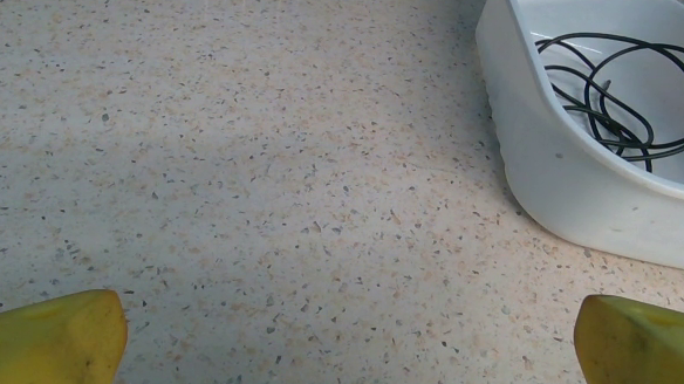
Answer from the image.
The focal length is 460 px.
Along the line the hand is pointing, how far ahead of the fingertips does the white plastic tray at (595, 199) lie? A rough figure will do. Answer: 4 inches
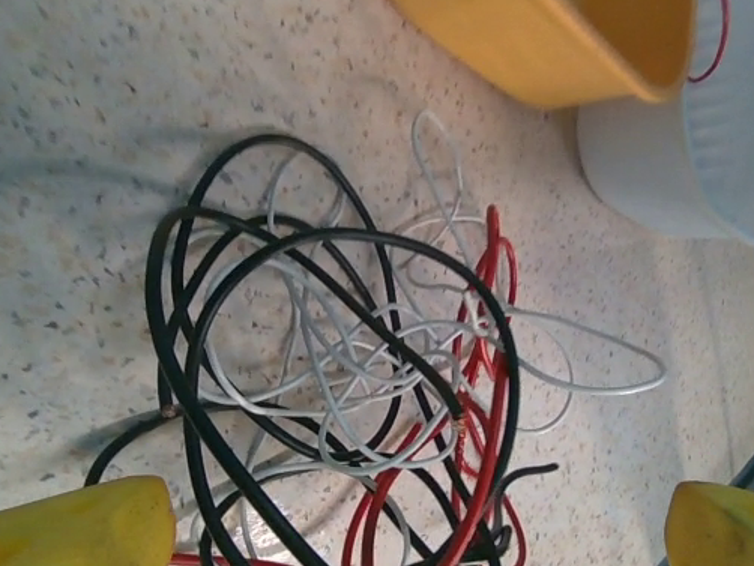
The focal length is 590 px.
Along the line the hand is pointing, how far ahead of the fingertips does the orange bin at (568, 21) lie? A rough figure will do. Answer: 6 inches
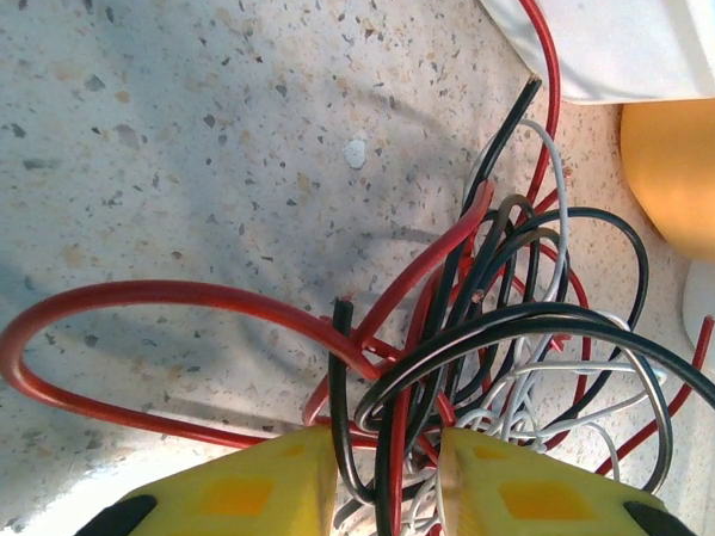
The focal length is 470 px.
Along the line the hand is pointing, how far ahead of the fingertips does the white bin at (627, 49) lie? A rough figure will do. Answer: 3 inches
